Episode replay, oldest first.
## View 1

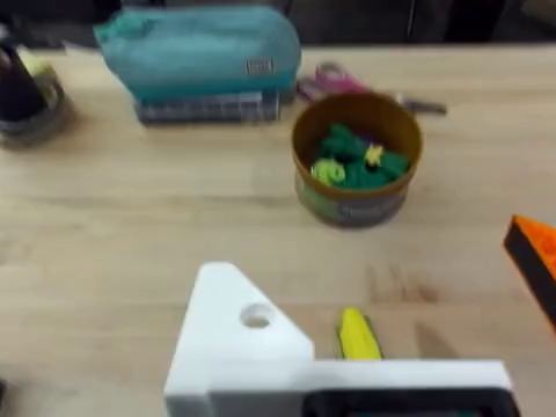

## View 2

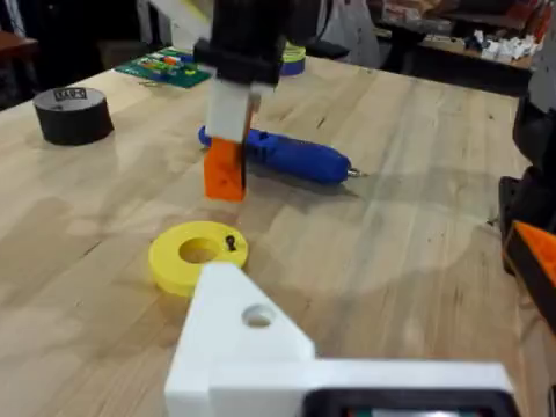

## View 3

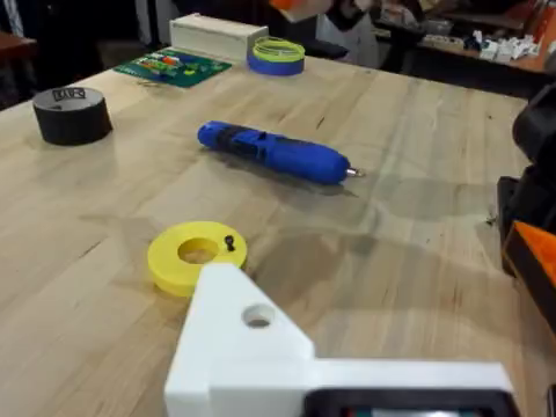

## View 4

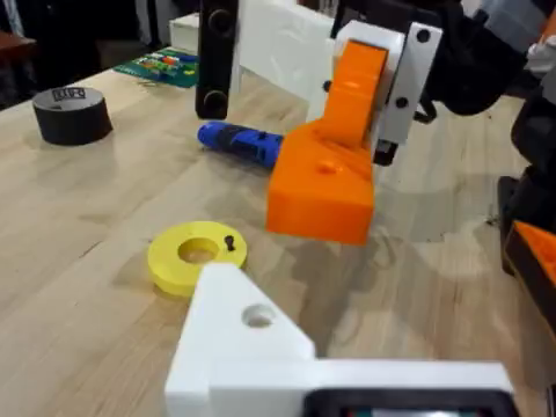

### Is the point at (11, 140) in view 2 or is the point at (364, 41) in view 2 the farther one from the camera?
the point at (364, 41) in view 2

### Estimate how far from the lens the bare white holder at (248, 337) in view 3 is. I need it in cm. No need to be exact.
12 centimetres

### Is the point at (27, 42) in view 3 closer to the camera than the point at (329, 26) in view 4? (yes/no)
no

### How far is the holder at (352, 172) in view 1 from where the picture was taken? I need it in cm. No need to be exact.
46 centimetres

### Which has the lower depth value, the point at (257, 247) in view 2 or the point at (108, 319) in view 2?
the point at (108, 319) in view 2

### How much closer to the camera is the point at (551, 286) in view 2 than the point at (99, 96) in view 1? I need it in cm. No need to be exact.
48 centimetres

